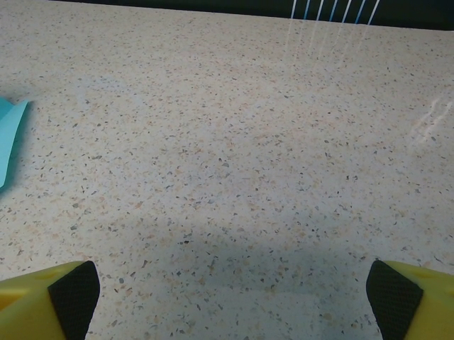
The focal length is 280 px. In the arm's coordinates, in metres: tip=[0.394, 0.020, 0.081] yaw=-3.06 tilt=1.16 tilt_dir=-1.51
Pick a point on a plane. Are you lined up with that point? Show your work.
Plane: pixel (8, 138)
Where the gripper would land if lowered vertically: (225, 324)
Offset right in the picture ≈ -0.176 m
Offset up in the picture ≈ 0.131 m
Picture right, in the arm's axes = (cos(yaw), sin(yaw)) = (cos(-3.06), sin(-3.06)) = (-0.997, -0.082)
Picture up, in the arm's axes = (-sin(yaw), cos(yaw)) = (0.082, -0.997)
Move = offset right · picture right + offset up · picture up = -0.176 · (-0.997, -0.082) + 0.131 · (0.082, -0.997) = (0.186, -0.116) m
Goal = tip + move = (0.394, 0.020) + (0.186, -0.116) = (0.580, -0.096) m
Length of the move = √(0.186² + (-0.116)²) = 0.219 m
Lined up (within 0.02 m)? 0.219 ≥ 0.02, so no
